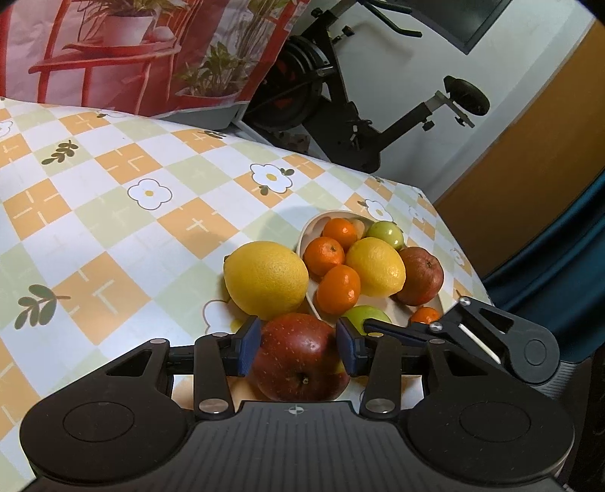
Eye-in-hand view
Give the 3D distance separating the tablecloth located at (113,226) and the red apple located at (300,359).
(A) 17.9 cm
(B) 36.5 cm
A
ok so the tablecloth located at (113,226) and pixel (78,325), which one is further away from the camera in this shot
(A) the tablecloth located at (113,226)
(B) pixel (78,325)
A
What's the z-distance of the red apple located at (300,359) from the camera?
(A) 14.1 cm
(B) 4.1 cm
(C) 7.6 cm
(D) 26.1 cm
A
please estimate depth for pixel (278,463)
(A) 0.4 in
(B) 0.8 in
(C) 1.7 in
C
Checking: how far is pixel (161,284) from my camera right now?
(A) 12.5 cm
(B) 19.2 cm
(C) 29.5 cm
B
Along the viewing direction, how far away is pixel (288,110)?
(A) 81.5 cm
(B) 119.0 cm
B
